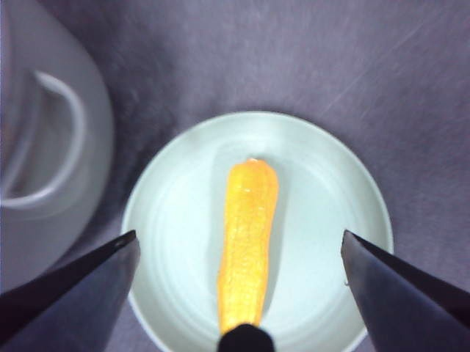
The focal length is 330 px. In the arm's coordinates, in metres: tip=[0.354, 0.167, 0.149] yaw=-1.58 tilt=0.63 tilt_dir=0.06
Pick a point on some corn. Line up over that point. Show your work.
Corn: at (247, 242)
Going straight down, the gripper lands at: (246, 248)
Offset right in the image ≈ 0.001 m
Offset up in the image ≈ 0.004 m
Image right, in the arm's axes = (cos(yaw), sin(yaw)) = (cos(-1.58), sin(-1.58)) = (-0.009, -1.000)
Image up, in the arm's axes = (-sin(yaw), cos(yaw)) = (1.000, -0.009)
Move = offset right · image right + offset up · image up = 0.001 · (-0.009, -1.000) + 0.004 · (1.000, -0.009) = (0.004, -0.001) m
Goal = tip + move = (0.354, 0.167) + (0.004, -0.001) = (0.358, 0.166) m
Length of the move = √(0.004² + (-0.001)²) = 0.004 m
Already lined up (within 0.02 m)? 0.004 < 0.02, so yes
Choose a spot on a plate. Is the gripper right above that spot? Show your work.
Plate: at (330, 191)
Going straight down, the gripper lands at: (246, 248)
Offset right in the image ≈ 0.067 m
Offset up in the image ≈ 0.047 m
Image right, in the arm's axes = (cos(yaw), sin(yaw)) = (cos(-1.58), sin(-1.58)) = (-0.009, -1.000)
Image up, in the arm's axes = (-sin(yaw), cos(yaw)) = (1.000, -0.009)
Move = offset right · image right + offset up · image up = 0.067 · (-0.009, -1.000) + 0.047 · (1.000, -0.009) = (0.046, -0.067) m
Goal = tip + move = (0.354, 0.167) + (0.046, -0.067) = (0.400, 0.100) m
Length of the move = √(0.046² + (-0.067)²) = 0.081 m
Lined up (within 0.02 m)? 0.081 ≥ 0.02, so no
